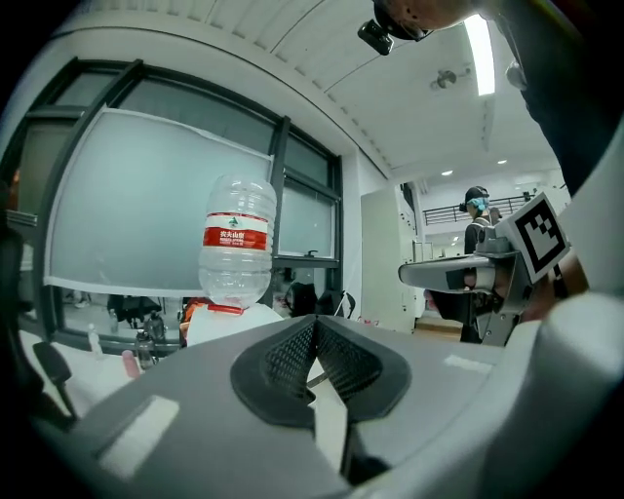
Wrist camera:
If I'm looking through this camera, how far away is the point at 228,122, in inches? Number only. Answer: 39.2
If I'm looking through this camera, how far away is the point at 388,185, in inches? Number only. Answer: 96.9
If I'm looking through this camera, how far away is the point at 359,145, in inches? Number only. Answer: 67.7
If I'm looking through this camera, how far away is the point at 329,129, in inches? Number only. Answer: 56.6
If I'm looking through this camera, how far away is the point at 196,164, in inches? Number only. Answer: 31.7
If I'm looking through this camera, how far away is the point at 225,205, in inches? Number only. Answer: 15.2
